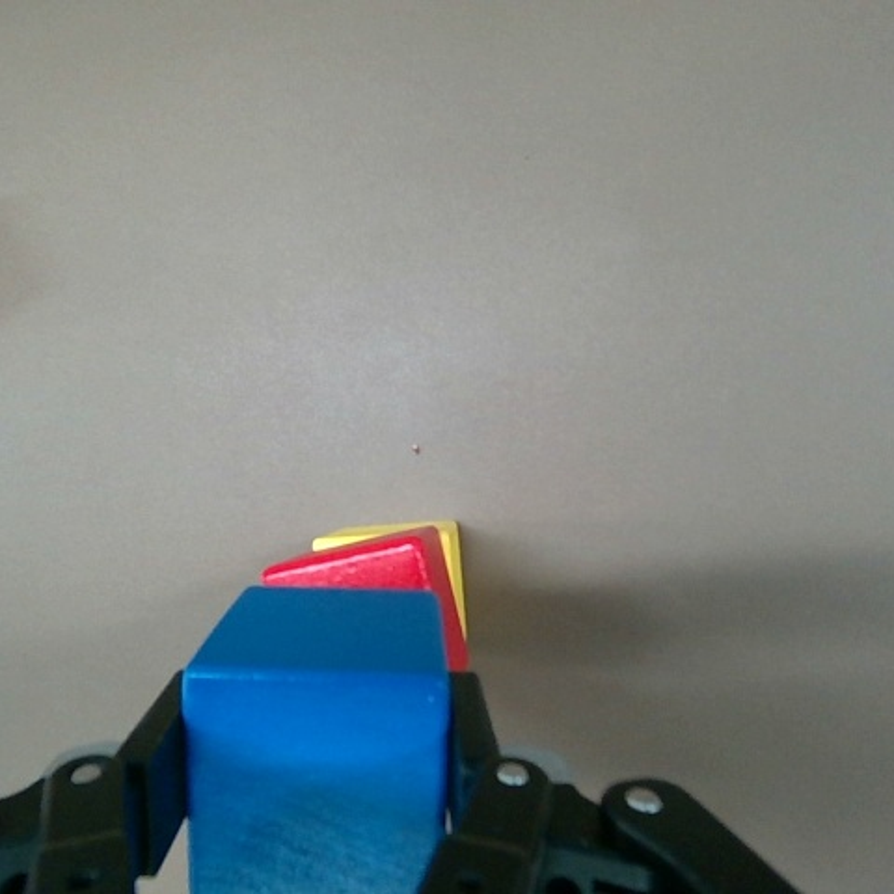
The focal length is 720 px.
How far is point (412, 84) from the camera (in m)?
0.307
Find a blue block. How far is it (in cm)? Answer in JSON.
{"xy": [317, 693], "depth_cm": 13.3}
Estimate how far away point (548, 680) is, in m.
0.293
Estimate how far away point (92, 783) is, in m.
0.112
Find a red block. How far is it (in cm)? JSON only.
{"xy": [403, 559], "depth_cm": 21.2}
